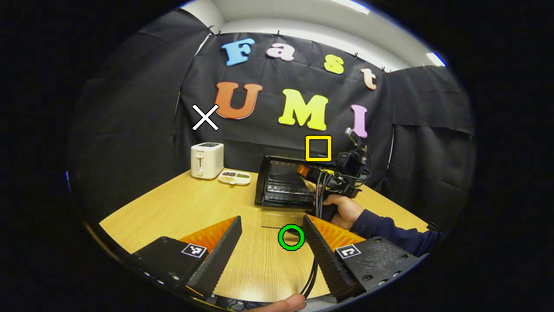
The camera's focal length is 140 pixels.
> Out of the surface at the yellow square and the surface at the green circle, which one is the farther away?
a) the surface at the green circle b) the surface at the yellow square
b) the surface at the yellow square
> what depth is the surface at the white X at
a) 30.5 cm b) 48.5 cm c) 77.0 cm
c) 77.0 cm
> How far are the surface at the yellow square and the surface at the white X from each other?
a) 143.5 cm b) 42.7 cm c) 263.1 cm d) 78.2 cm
d) 78.2 cm
